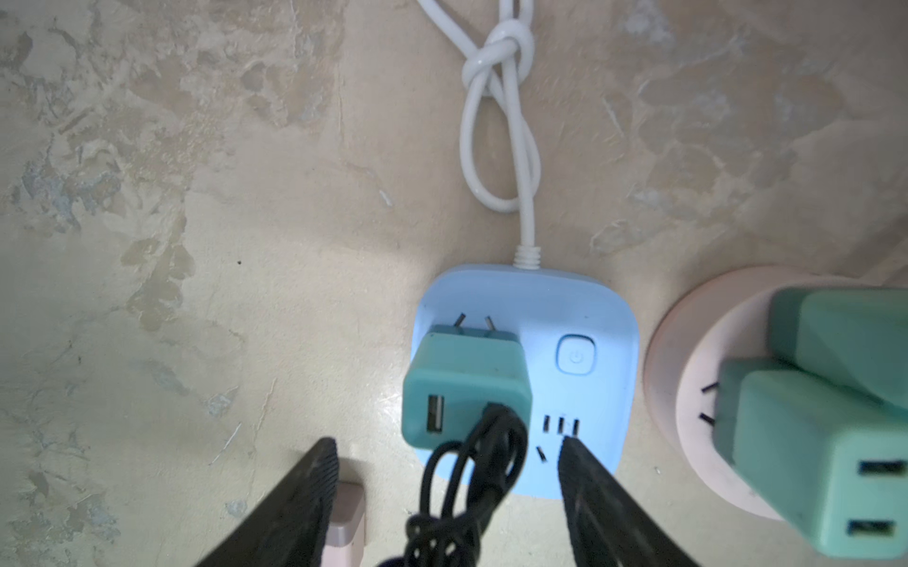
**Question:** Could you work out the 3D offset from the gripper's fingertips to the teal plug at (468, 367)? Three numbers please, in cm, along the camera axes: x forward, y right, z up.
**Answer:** 0.8, 0.7, 2.4

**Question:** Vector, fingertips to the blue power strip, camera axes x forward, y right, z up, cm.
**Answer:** 4.0, 5.3, 3.4

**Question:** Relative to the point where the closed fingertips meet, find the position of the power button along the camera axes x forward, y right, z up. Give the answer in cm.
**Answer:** 4.1, 5.5, 2.0

